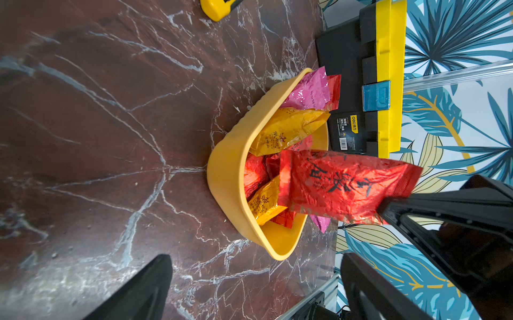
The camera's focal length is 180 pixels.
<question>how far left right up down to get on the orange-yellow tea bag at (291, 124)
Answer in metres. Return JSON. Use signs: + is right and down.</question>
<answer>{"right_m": 0.038, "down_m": -0.032}</answer>
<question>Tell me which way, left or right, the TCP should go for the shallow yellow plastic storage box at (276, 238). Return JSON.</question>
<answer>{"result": "right"}</answer>
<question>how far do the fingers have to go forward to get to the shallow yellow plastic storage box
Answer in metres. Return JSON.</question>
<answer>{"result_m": 0.108}</answer>
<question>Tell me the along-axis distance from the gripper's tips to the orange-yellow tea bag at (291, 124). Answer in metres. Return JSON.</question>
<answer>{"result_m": 0.126}</answer>
